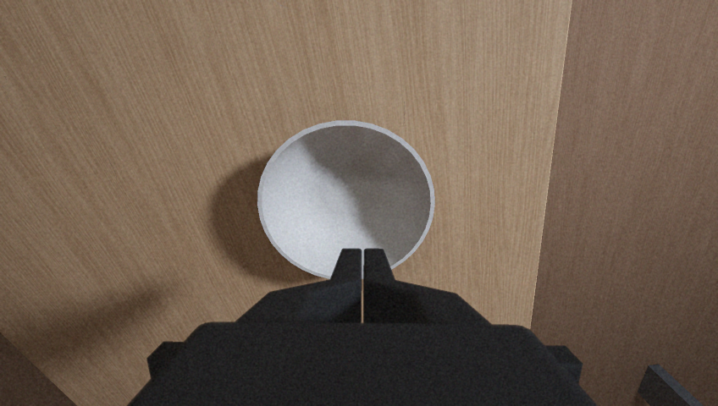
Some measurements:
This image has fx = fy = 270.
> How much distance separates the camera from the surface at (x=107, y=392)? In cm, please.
34.1 cm
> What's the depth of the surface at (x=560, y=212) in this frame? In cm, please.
120.0 cm
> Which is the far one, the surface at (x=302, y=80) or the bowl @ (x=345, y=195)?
the bowl @ (x=345, y=195)
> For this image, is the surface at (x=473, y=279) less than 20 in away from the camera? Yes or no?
yes
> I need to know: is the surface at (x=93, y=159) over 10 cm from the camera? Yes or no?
yes
